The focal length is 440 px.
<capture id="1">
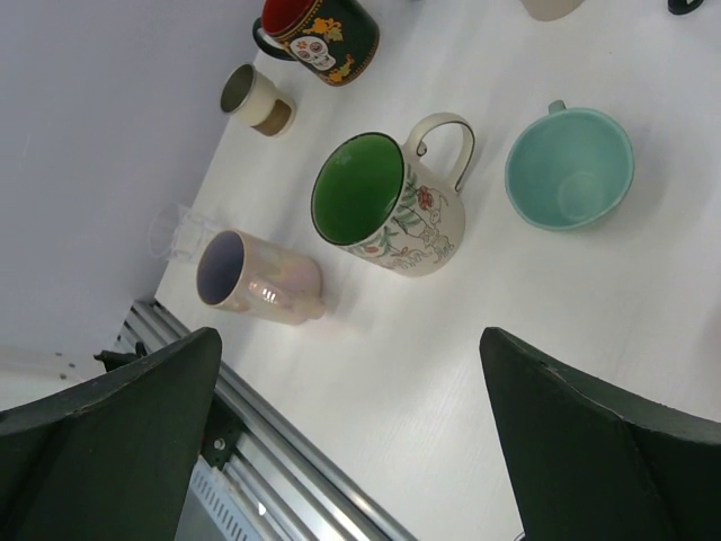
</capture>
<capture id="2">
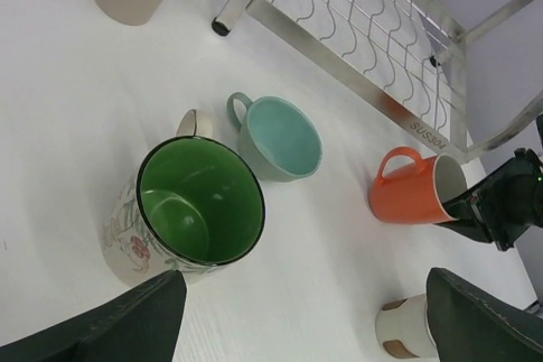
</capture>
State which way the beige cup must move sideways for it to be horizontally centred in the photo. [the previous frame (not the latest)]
right
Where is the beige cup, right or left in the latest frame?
right
